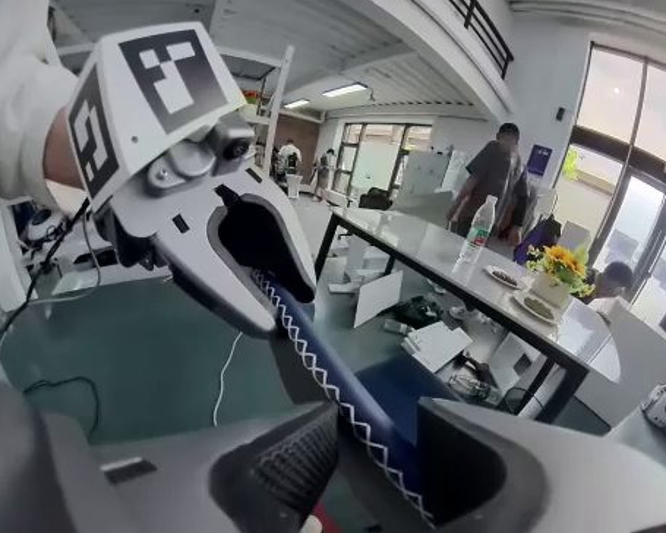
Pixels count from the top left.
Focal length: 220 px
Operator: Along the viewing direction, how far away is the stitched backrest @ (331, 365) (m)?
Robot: 0.109
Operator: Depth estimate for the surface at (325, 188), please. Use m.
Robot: 6.568
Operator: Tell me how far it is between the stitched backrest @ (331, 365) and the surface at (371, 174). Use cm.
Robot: 601.7
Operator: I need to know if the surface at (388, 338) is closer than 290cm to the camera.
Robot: yes
